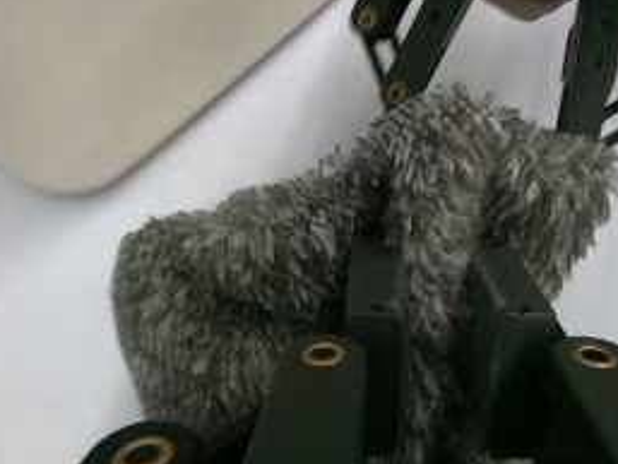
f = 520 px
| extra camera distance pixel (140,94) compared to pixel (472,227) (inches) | 6.2 |
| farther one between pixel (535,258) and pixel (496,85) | pixel (496,85) |
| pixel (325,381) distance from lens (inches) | 2.6 |
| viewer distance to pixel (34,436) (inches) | 8.8 |
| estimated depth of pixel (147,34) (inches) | 9.1 |
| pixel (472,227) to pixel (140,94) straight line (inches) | 7.8 |
